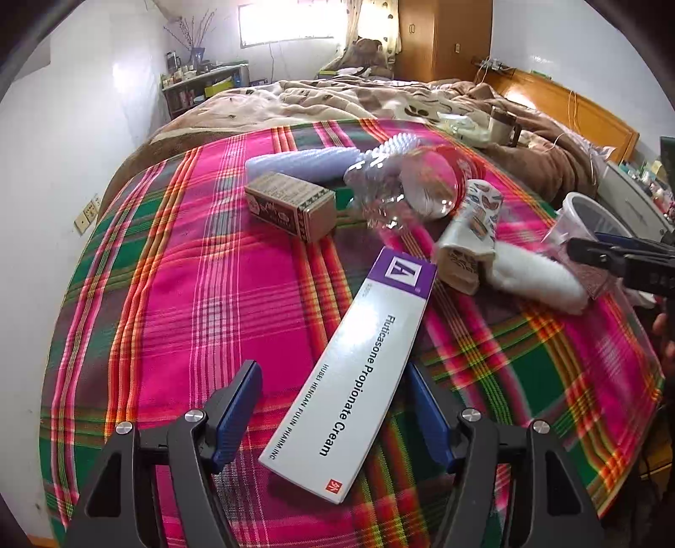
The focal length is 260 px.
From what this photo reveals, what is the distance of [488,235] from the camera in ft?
0.479

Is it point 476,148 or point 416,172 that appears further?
point 476,148

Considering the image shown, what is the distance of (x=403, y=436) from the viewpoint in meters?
0.105

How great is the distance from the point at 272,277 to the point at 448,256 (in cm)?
11.3

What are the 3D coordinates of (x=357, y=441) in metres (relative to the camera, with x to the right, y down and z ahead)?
(0.008, 0.055, 0.086)

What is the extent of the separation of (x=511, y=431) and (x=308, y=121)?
2.333ft

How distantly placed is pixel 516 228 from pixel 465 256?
0.117 metres

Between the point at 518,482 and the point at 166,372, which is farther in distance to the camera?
the point at 166,372

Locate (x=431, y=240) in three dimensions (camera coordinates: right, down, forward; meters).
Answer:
(0.074, -0.043, 0.187)

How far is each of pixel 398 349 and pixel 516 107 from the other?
4.969ft

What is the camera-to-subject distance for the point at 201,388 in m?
0.120

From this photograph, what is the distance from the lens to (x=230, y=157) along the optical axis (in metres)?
0.289

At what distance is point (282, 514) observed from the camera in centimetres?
8.2

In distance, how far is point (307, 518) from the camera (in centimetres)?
8.2

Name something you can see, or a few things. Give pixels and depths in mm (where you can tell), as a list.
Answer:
- white roll (536, 274): 139 mm
- small brown box (291, 207): 165 mm
- patterned paper cup (477, 219): 149 mm
- plaid blanket (190, 274): 168 mm
- crushed clear bottle (392, 190)
- lavender foam sleeve (304, 162): 210 mm

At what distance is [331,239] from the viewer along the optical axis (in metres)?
0.187

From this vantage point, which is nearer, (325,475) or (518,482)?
(518,482)

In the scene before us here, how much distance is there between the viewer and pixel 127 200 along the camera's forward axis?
0.810ft
